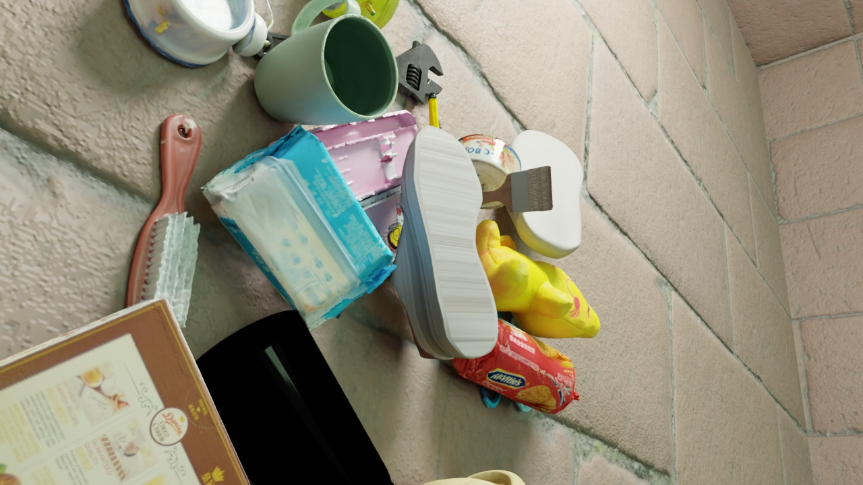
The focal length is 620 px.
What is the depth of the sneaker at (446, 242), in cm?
60.0
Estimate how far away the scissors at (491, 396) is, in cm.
74.0
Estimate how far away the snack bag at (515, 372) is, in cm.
68.3
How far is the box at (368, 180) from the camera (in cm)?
59.8
